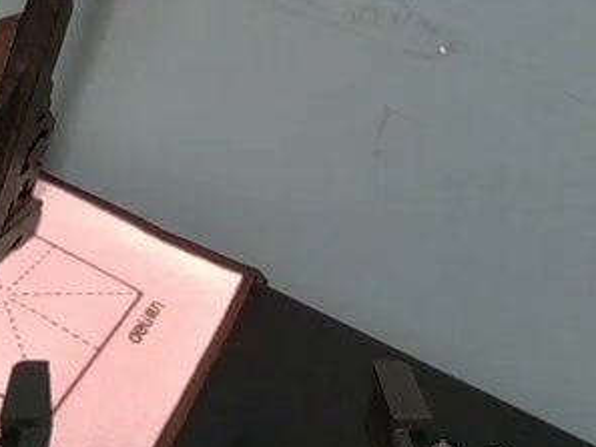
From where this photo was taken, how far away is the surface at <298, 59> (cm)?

39.5 centimeters

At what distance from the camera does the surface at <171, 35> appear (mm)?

397 millimeters

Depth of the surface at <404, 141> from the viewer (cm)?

40.8 centimeters

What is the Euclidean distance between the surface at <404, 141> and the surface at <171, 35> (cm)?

13.0 centimeters

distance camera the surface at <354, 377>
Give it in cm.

40.0 centimeters

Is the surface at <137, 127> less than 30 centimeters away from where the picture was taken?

No

